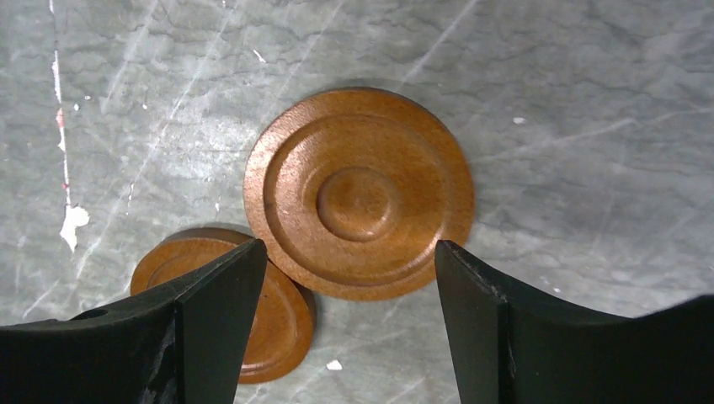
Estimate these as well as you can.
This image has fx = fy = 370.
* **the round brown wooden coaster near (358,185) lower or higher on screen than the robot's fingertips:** higher
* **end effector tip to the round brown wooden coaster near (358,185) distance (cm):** 3.5
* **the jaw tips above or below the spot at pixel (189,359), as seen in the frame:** above
